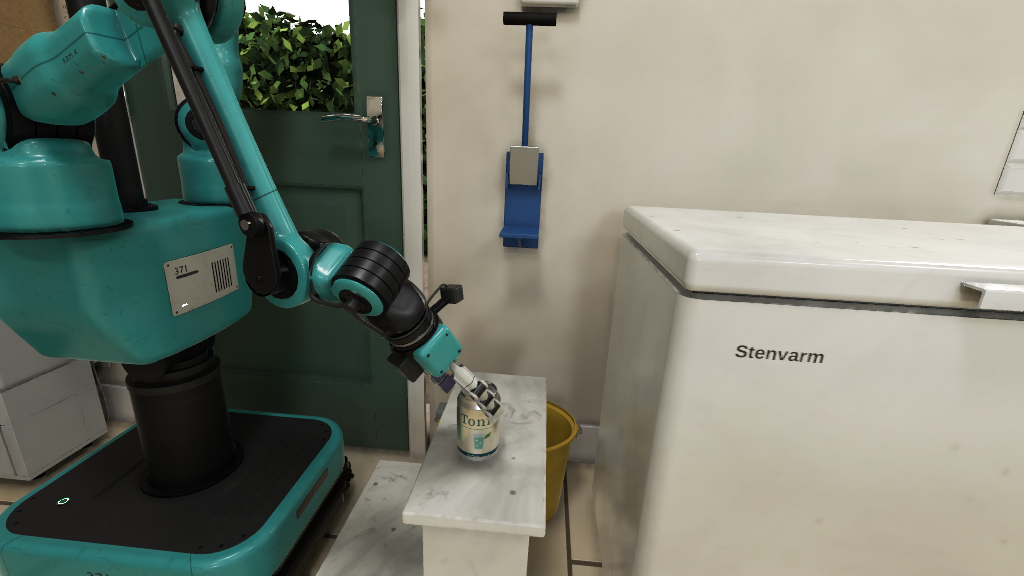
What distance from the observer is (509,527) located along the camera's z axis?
573 mm

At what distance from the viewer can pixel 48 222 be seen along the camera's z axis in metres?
0.607

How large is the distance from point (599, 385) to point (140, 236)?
3.805 ft

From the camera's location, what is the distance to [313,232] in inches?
20.50

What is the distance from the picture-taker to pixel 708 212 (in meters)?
0.982

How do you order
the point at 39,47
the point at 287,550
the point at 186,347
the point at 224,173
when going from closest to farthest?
the point at 224,173
the point at 39,47
the point at 186,347
the point at 287,550

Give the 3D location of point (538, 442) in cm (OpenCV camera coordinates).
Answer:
(4.4, 25.7, 73.3)

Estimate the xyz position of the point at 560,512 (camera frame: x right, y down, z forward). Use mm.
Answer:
(136, 629, 1235)

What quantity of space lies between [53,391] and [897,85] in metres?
2.403

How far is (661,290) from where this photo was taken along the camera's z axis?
0.683 m

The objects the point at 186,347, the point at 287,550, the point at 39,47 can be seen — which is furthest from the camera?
the point at 287,550

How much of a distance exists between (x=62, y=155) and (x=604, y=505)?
118.3 cm

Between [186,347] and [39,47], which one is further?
[186,347]

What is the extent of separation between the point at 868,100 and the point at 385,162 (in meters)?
1.226

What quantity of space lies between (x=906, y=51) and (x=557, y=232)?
3.043 ft

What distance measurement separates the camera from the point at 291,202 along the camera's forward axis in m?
1.235

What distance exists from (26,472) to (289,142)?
46.02 inches

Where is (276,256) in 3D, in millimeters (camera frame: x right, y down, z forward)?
(-245, -33, 460)

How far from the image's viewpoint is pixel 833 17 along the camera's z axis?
104.2 cm

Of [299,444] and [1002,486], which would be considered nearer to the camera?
[1002,486]

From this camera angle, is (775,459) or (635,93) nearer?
(775,459)

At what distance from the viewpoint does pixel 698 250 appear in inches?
22.42

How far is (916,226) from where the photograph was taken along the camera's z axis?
906mm
